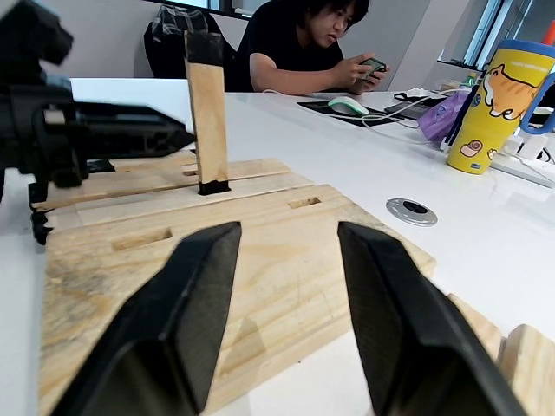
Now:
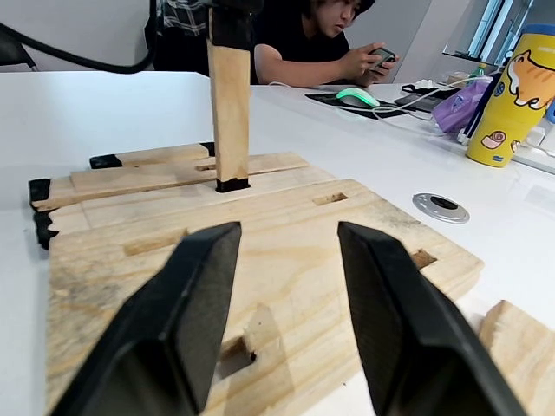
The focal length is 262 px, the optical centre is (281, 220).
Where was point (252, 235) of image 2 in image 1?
hidden
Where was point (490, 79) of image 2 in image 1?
[469, 90]
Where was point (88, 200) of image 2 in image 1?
[81, 202]
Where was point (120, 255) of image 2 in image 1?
[108, 250]
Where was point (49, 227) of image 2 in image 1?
[45, 224]
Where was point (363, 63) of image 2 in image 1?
[354, 73]
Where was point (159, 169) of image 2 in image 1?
[148, 174]
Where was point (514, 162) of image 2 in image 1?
[493, 169]
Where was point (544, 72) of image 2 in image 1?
[516, 85]
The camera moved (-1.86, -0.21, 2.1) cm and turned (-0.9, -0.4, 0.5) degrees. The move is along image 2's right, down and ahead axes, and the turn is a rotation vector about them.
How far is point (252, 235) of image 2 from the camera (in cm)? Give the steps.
Same point in image 1: hidden, so can't triangulate
Estimated depth ≈ 17.3 cm
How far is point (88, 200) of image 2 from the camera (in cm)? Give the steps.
Same point in image 1: (81, 202)
Lens distortion: small
Corrected for the turn = (81, 202) rotated by (0.9, 0.4, -0.5) degrees = (83, 200)
Shift in x = 83 - 88 = -5 px, too small to triangulate
Estimated depth ≈ 18.5 cm
